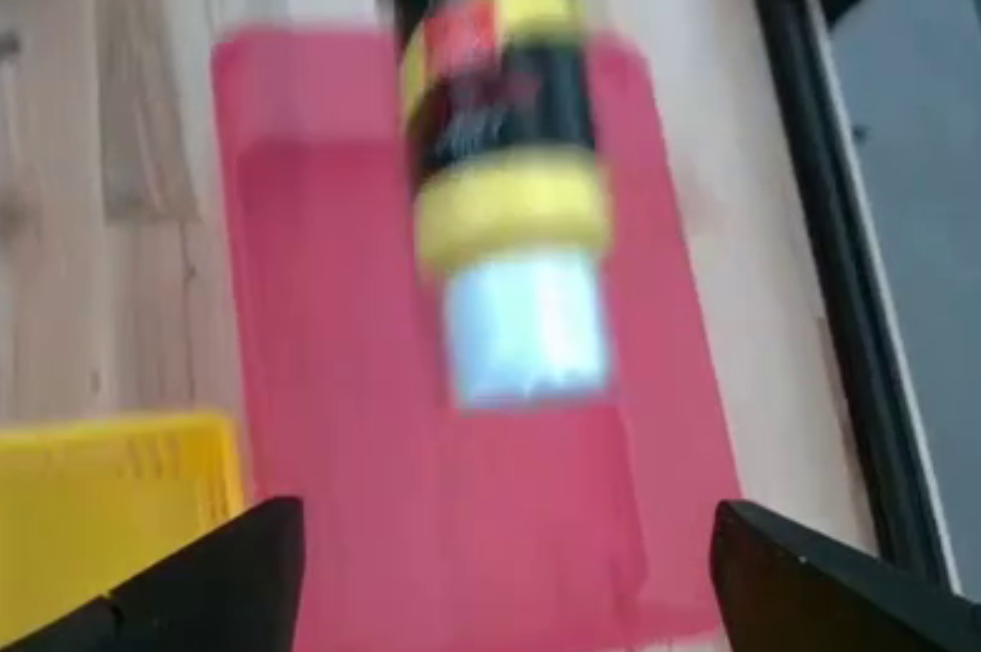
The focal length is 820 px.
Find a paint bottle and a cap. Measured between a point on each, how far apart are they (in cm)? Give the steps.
Paint bottle: pixel (510, 179), depth ≈ 12.7 cm
Cap: pixel (525, 314), depth ≈ 12.8 cm
Gap across the image ≈ 2.1 cm
Depth gap = 12.8 − 12.7 = 0.1 cm
Straight-line distance = √(gap across the image² + depth gap²) = √(2.1² + 0.1²) = 2.1 cm
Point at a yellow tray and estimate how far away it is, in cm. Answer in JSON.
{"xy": [18, 517], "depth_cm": 31.2}
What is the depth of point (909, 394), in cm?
41.8
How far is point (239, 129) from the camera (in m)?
0.359
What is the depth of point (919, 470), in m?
0.407
